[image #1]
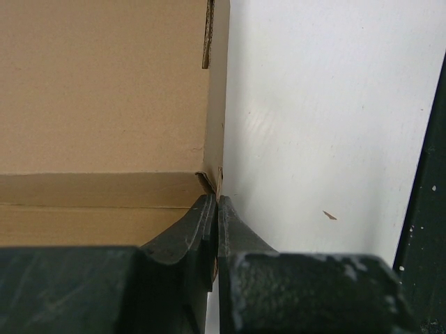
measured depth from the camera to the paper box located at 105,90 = 151 mm
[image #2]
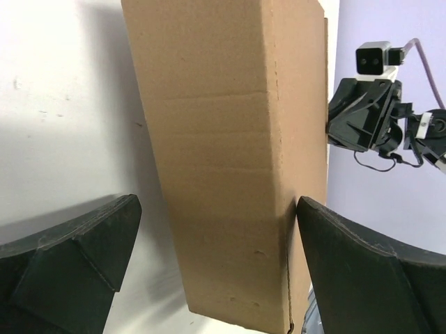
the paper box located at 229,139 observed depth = 111 mm
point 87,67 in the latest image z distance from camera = 135 mm
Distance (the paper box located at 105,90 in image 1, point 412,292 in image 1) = 211 mm
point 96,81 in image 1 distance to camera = 153 mm
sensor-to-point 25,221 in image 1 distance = 182 mm
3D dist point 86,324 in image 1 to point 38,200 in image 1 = 184 mm
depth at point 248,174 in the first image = 193 mm
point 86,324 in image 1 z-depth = 30 mm
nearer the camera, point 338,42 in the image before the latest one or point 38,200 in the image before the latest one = Point 38,200 in the image before the latest one
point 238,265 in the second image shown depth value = 132 mm
